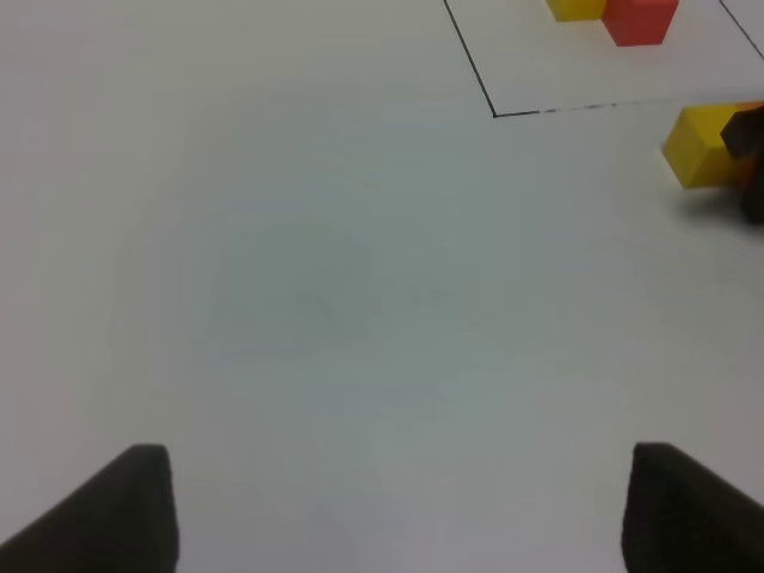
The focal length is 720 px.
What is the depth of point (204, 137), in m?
0.52
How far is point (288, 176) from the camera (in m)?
0.50
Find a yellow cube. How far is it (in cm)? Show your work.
Position in the image: (698, 158)
Endpoints: (699, 107), (705, 185)
Size in pixels = sqrt((705 - 699)**2 + (185 - 107)**2) = 78 px
True size ~ 5.3 cm
Distance = focal length * true size / size in pixels = 720 * 5.3 / 78 = 48.9 cm
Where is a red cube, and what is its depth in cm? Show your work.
Position in the image: (638, 23)
Endpoints: (604, 23), (670, 23)
Size in pixels = 670 - 604 = 66 px
True size ~ 5.2 cm
Distance = focal length * true size / size in pixels = 720 * 5.2 / 66 = 56.7 cm
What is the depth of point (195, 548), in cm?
34.6
